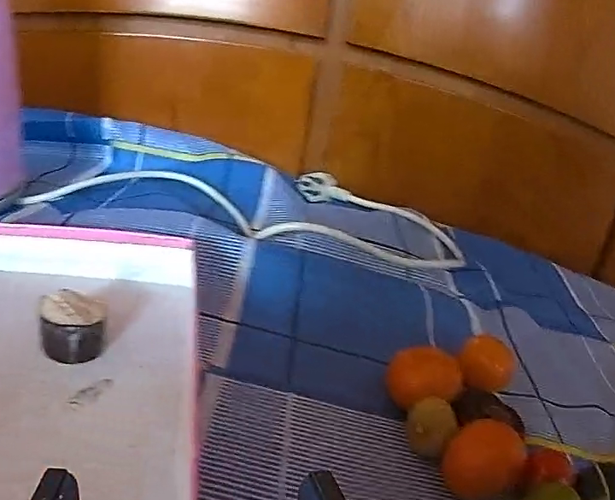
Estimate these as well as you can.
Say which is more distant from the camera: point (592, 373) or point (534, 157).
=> point (534, 157)
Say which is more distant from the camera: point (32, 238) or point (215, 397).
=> point (32, 238)
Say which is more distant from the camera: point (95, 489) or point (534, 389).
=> point (534, 389)
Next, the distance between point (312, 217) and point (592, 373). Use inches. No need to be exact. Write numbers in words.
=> eleven inches
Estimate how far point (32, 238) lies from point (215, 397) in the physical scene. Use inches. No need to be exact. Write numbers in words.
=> six inches
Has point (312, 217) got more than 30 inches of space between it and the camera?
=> nope
